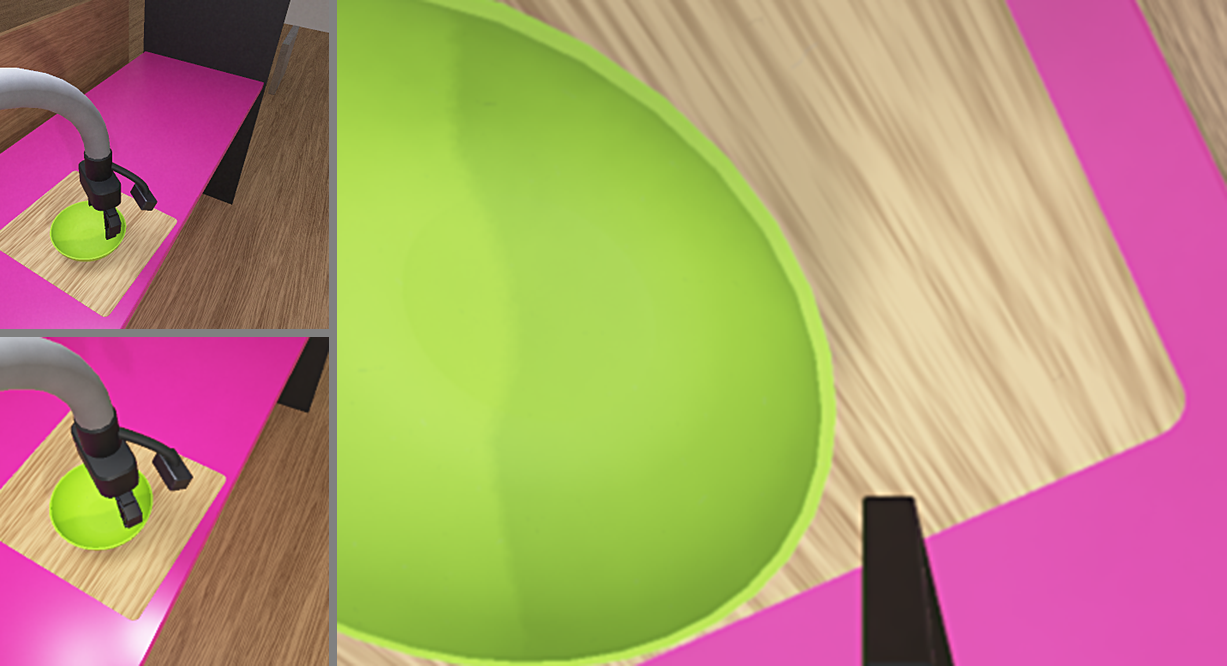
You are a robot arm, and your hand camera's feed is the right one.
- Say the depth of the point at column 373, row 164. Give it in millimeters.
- Roughly 178 millimeters from the viewpoint.
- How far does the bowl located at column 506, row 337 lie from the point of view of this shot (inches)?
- Its depth is about 7.9 inches.
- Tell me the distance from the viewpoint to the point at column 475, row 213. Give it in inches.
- Roughly 7.3 inches from the viewpoint.
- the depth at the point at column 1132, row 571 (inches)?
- I'd estimate 9.0 inches.
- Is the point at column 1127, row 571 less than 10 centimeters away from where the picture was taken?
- No
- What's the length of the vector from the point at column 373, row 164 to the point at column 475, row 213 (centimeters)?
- Best guess: 2.4 centimeters.
